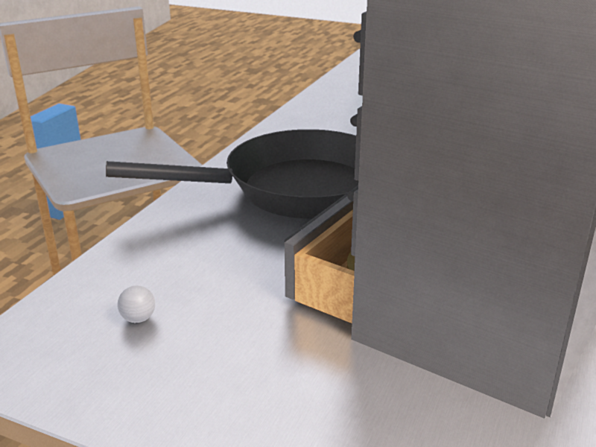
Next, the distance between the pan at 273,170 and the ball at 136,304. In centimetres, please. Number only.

40.9

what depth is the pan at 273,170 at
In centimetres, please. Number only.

108.2

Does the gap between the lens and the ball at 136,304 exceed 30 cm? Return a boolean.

true

